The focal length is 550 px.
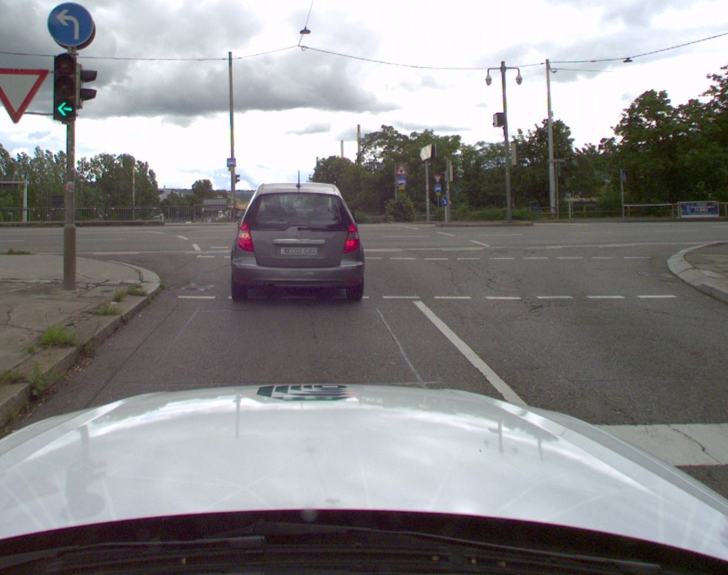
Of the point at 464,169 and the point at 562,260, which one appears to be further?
the point at 464,169

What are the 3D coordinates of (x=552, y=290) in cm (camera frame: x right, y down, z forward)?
(266, -2, 851)

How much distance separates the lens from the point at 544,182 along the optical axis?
43891 millimetres

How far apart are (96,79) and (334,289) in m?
4.39

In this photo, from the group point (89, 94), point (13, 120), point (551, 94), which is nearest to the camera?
point (13, 120)

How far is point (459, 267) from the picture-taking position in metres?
10.6

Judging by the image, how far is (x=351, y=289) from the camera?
707 centimetres

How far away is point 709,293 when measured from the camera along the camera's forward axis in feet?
27.1

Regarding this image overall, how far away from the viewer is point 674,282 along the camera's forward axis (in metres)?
9.36

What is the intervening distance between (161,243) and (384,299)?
28.3ft

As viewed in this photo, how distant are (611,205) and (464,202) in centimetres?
1032

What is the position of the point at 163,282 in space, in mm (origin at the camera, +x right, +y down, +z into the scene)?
(-3006, -49, 7973)

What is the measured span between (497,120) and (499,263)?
1177 cm

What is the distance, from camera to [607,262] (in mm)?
11419

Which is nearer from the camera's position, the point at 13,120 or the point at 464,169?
the point at 13,120

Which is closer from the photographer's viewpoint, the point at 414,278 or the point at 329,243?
the point at 329,243

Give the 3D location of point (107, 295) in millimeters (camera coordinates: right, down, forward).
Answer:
(-3309, 129, 6836)

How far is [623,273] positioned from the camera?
1024 cm

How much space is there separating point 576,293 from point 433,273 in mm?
2414

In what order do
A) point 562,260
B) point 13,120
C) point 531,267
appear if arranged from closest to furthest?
point 13,120
point 531,267
point 562,260

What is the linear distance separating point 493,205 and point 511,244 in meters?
30.7

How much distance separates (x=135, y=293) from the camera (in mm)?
6965

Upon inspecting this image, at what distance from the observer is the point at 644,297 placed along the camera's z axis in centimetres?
811
